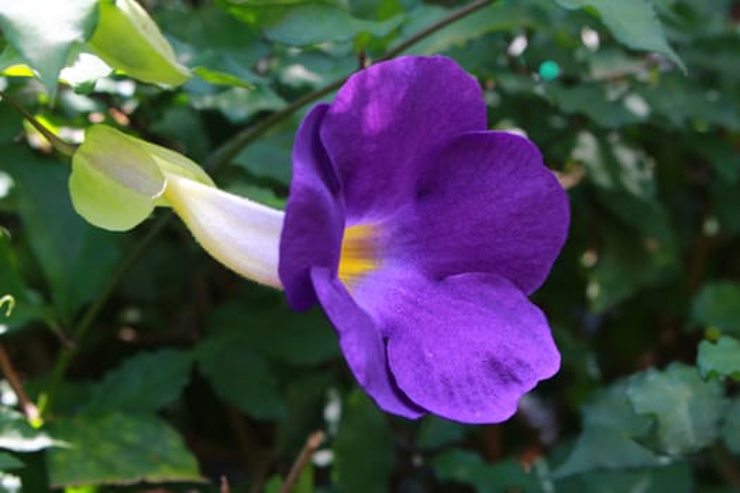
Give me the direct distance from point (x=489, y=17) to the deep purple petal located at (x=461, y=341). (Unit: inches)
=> My estimate is 3.2 in.
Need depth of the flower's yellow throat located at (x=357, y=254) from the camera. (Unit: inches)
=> 7.9 in.
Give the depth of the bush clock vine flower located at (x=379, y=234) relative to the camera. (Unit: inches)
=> Approximately 8.0 in.
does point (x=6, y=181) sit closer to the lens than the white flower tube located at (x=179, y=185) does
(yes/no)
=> No.
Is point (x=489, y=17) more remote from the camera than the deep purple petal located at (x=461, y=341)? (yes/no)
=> Yes.
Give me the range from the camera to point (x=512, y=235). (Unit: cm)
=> 19.9 cm or so.
